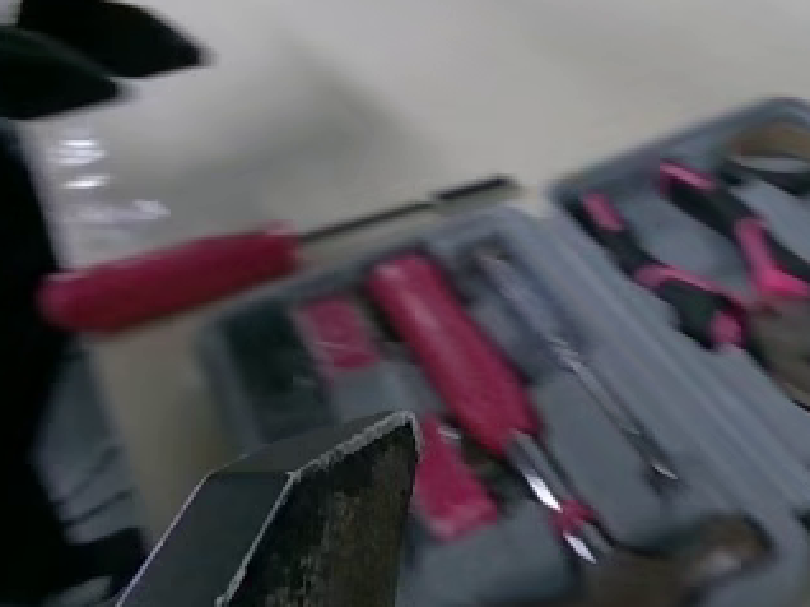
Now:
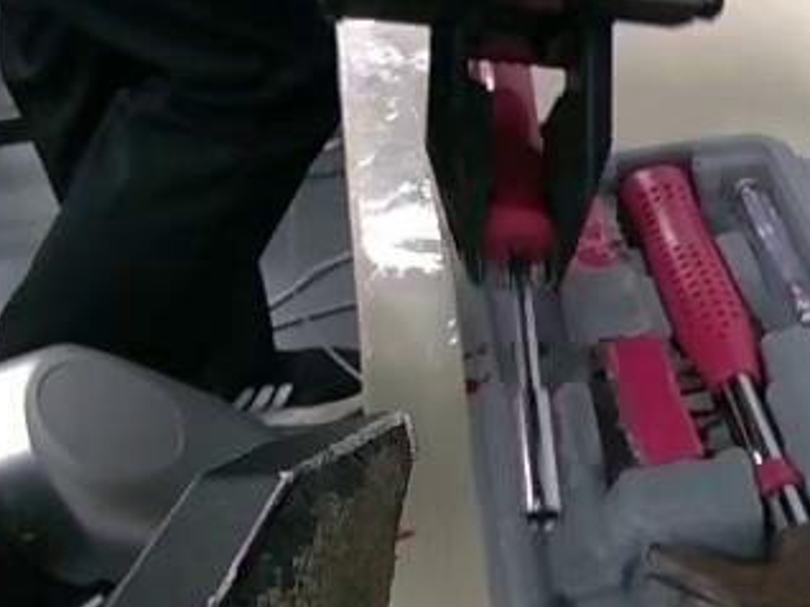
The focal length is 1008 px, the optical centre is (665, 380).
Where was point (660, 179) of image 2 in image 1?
[406, 269]
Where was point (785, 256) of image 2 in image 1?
[538, 312]
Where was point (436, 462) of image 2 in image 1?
hidden
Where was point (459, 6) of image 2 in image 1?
moved
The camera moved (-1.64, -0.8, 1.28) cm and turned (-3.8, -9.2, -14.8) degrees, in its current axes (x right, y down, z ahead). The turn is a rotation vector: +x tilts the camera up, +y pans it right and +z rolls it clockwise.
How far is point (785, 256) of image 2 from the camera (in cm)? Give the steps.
Match in image 1: (538, 312)
Lens distortion: small
Corrected for the turn = (538, 312) rotated by (3.8, 9.2, 14.8) degrees = (729, 236)
Disparity in x = 729 - 785 = -56 px
Pixels from centre = 729 - 665 = 64 px
Depth = (focal length * move right - pixels from centre * move ahead) / disparity = (1008 * (-1.64) - 64 * 1.28) / (-56) = (-1653.12 - 81.92) / (-56) = -1735.04 / (-56) = 31.0 cm
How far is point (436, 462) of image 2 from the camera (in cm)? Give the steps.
Match in image 1: hidden, so can't triangulate
Depth ≈ 27.6 cm
